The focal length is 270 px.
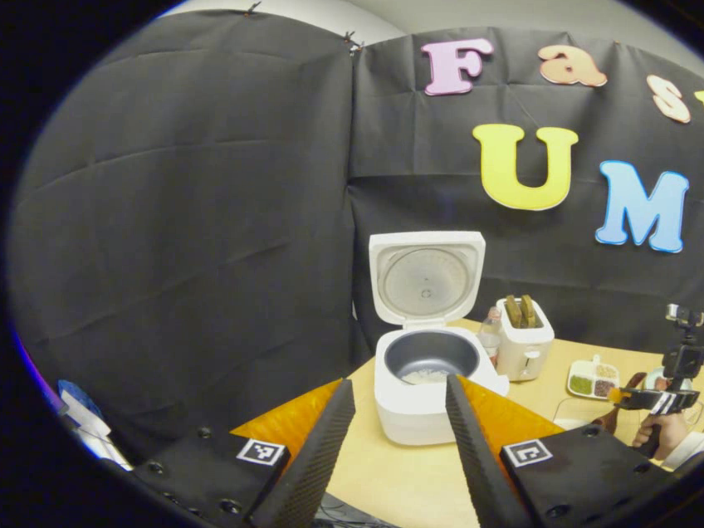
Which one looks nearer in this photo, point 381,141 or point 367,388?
point 367,388

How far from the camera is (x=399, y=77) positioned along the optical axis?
938 millimetres

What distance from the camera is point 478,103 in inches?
29.72

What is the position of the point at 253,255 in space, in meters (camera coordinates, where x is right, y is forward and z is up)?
(-0.344, 0.878, 0.033)

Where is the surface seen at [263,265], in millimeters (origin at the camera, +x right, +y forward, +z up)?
(-318, 911, -5)

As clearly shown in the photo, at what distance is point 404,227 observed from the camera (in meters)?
1.09

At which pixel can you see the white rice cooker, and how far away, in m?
(423, 404), 0.400 m

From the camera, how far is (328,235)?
44.21 inches

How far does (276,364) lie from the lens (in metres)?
0.97

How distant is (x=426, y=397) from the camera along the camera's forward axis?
418mm

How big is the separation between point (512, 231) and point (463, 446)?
3.071 feet

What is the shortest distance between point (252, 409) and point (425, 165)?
132.2cm

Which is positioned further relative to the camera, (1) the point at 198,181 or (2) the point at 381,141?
(2) the point at 381,141

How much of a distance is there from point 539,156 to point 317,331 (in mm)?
1181

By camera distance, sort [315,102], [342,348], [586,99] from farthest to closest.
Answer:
[342,348], [315,102], [586,99]

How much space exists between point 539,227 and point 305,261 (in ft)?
2.94

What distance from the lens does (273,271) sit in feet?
3.10

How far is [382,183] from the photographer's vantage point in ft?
3.63
